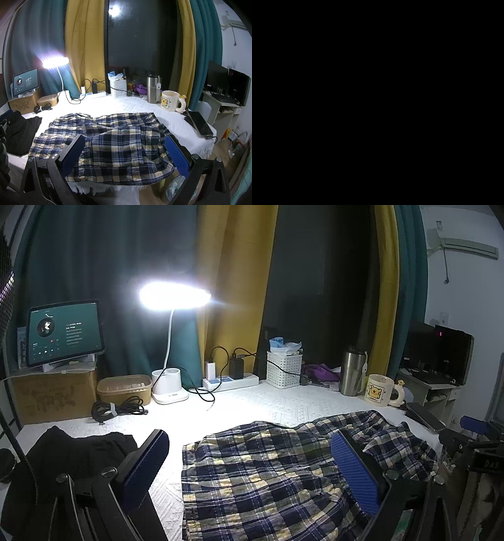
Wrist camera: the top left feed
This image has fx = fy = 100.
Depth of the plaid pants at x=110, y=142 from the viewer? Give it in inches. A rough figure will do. 9
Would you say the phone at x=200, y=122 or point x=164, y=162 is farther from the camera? phone at x=200, y=122
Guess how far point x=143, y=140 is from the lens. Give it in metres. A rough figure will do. 0.23
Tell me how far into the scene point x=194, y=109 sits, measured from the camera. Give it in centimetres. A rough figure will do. 80
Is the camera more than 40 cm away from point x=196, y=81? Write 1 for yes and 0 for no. 1
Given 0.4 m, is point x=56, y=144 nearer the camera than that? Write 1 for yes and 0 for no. 1
